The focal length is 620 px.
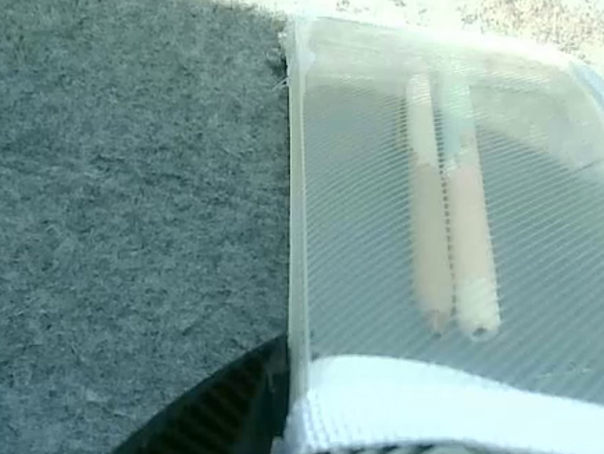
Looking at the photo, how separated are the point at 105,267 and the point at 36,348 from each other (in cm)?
4.7

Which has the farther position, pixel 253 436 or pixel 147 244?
pixel 147 244

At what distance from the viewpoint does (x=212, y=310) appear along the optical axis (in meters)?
0.275

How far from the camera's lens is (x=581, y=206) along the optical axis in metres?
0.210

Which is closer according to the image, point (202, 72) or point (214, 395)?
point (214, 395)

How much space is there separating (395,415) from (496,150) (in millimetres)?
146

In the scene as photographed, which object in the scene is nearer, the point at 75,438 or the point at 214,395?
the point at 214,395

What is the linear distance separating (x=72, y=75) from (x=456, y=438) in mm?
237

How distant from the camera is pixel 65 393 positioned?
275 millimetres

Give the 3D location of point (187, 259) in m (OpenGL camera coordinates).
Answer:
(-0.051, -0.014, -0.275)

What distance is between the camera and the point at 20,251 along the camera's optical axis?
27.5cm

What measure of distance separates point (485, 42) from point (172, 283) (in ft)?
0.564

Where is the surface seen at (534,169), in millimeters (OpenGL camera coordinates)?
(81, 20, -220)

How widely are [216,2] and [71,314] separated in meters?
0.150

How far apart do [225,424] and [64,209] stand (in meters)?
0.197

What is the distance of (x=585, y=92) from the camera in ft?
0.874

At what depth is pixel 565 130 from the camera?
0.779 feet

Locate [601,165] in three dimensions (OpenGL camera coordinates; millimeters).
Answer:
(107, 22, -224)

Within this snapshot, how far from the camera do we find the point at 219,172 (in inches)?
10.83

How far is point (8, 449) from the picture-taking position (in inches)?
10.81

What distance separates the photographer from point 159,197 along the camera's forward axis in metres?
0.275
